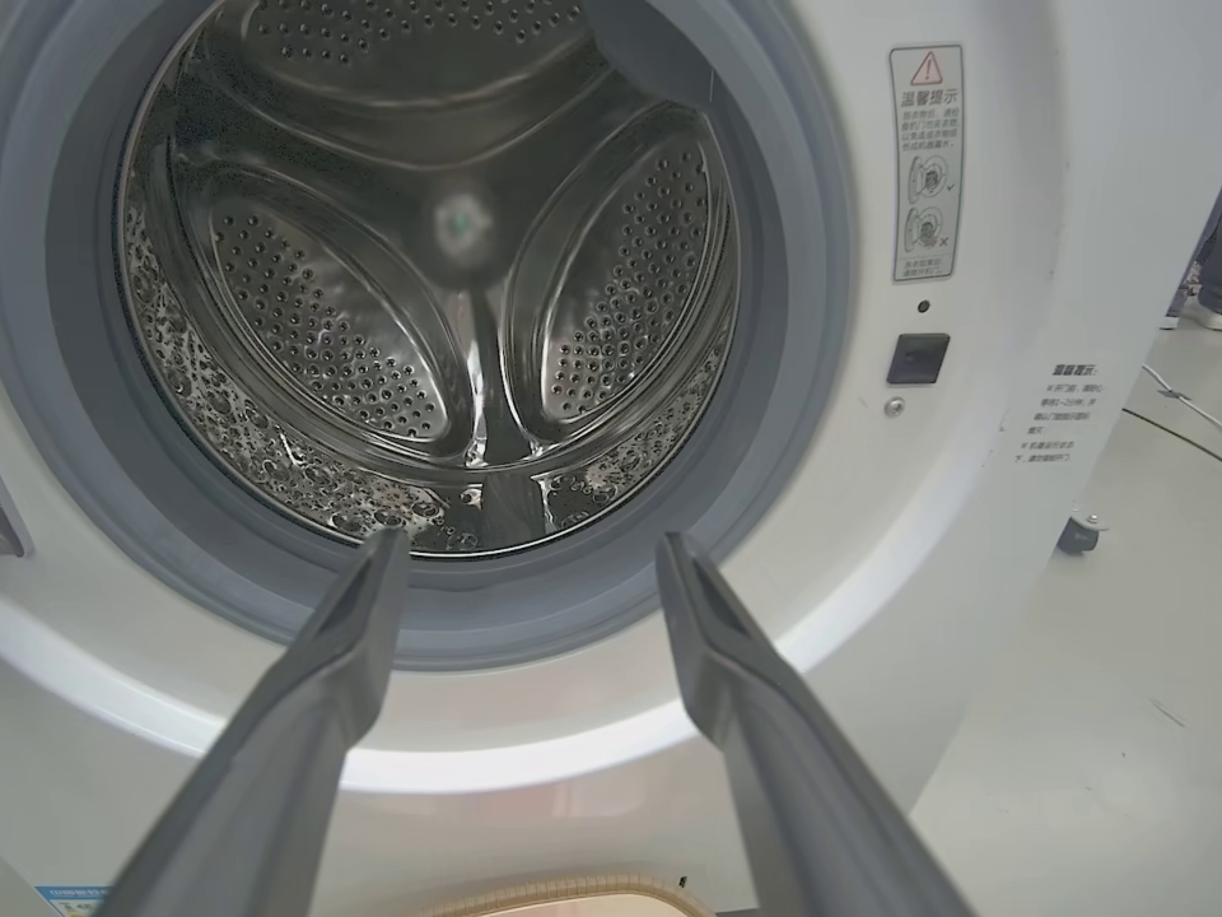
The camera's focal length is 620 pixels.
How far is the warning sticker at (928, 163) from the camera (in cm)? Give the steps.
Physical size ≈ 7.6 cm
Edges: (927, 47), (930, 278)
Size in pixels = sqrt((930 - 927)^2 + (278 - 47)^2) = 231 px
Depth = focal length * physical size / size in pixels = 620 * 7.6 / 231 = 20.4 cm
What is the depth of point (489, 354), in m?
0.567
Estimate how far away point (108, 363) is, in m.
0.252
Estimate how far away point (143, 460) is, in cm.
25.9
